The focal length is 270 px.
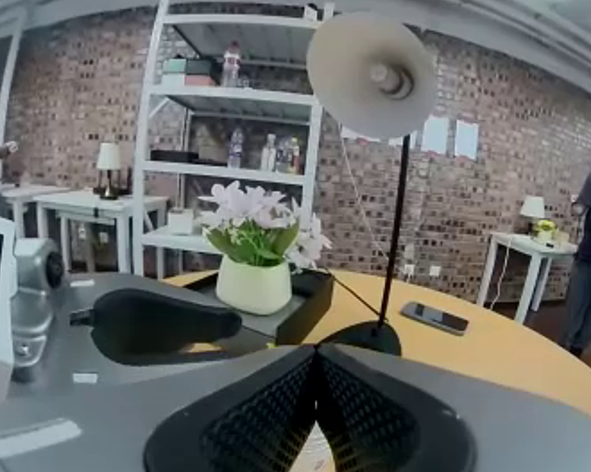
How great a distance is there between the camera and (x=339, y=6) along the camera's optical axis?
5.343 feet

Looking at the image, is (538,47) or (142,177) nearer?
(142,177)

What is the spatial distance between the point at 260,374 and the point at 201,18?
1683 mm

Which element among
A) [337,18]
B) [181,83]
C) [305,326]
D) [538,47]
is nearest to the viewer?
[337,18]

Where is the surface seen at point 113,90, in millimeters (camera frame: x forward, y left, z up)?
(1811, 1509, 1154)

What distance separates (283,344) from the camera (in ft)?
1.27

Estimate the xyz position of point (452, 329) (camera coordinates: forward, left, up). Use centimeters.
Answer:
(50.1, -32.5, -20.4)

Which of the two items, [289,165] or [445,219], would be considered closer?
[289,165]

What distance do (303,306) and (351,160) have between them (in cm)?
165.1

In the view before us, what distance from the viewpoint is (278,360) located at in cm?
9.6

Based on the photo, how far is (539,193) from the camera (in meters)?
1.88

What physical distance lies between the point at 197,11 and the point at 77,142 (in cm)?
147.8

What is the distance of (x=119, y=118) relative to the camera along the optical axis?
1.86 m

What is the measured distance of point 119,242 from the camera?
4.934 feet

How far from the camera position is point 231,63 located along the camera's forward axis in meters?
1.32

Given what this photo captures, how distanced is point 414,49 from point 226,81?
142.1 centimetres

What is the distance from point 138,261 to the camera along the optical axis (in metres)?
1.46

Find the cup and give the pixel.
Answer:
[303,458]
